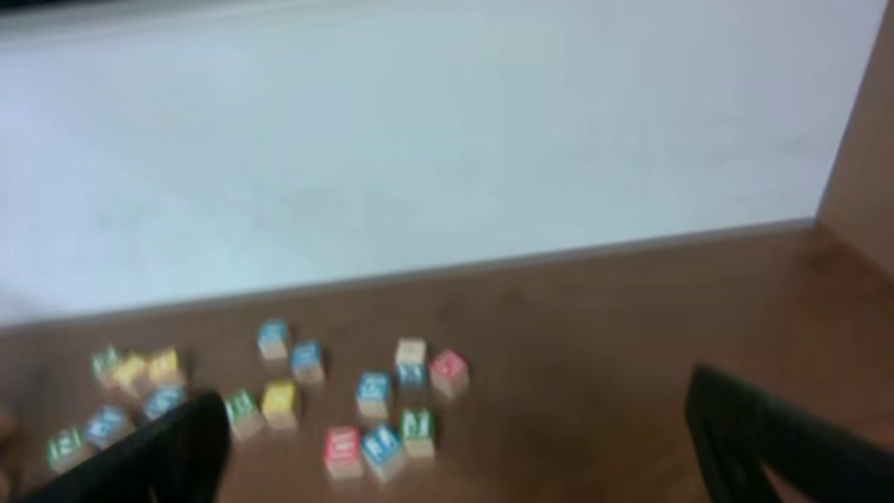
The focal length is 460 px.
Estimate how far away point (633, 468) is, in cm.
39.9
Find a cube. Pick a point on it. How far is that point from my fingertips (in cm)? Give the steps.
Where the fingertips would meet: at (441, 415), depth: about 9.5 cm
Cube: at (342, 463), depth: about 41.0 cm
Forward = object depth - fingertip depth = 41.0 - 9.5 = 31.5 cm
Right of the fingertips: about -9.1 cm
Down from the fingertips: about 15.9 cm
Straight-line distance = sqrt(forward^2 + right^2 + down^2) = sqrt(31.5^2 + (-9.1)^2 + 15.9^2) = 36.4 cm
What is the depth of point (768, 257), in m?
0.613
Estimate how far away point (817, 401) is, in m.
0.434
